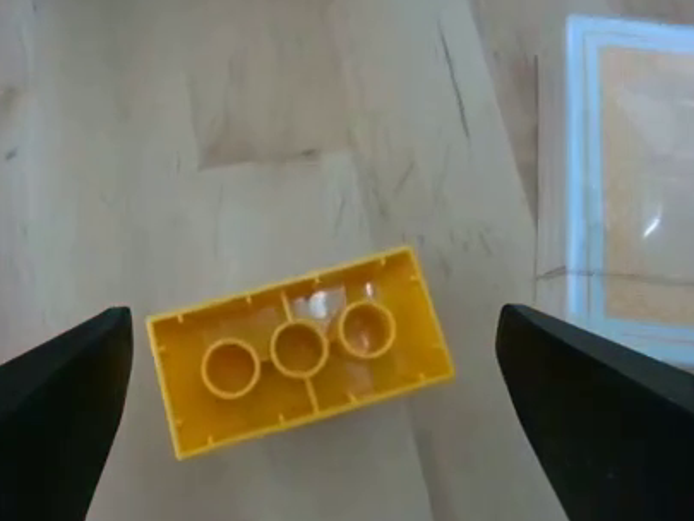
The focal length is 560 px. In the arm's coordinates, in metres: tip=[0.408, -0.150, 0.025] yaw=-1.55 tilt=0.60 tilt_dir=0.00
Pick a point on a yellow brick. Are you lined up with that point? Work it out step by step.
Yellow brick: at (299, 348)
Where the gripper would land, going straight down: (313, 334)
Offset right in the image ≈ -0.003 m
Offset up in the image ≈ -0.003 m
Image right, in the arm's axes = (cos(yaw), sin(yaw)) = (cos(-1.55), sin(-1.55)) = (0.021, -1.000)
Image up, in the arm's axes = (-sin(yaw), cos(yaw)) = (1.000, 0.021)
Move = offset right * image right + offset up * image up = -0.003 * (0.021, -1.000) + (-0.003) * (1.000, 0.021) = (-0.003, 0.003) m
Target = tip + move = (0.408, -0.150) + (-0.003, 0.003) = (0.405, -0.147) m
Length of the move = sqrt((-0.003)^2 + 0.003^2) = 0.004 m
Lined up (within 0.02 m)? 0.004 < 0.02, so yes
